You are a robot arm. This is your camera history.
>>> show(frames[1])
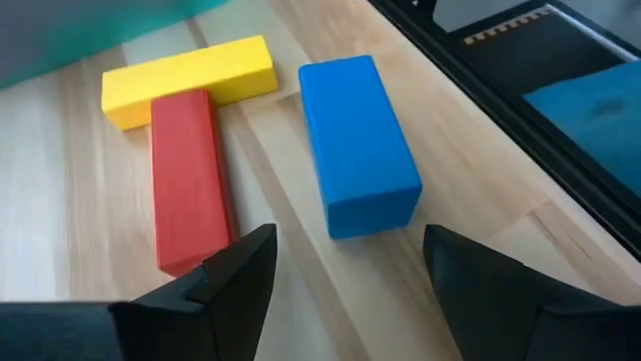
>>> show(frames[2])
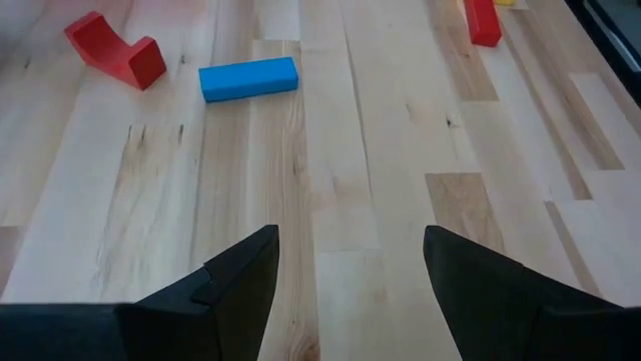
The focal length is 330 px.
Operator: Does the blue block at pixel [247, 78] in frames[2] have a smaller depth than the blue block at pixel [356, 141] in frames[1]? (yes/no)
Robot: no
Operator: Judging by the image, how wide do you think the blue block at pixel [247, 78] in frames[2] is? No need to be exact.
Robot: 28 mm
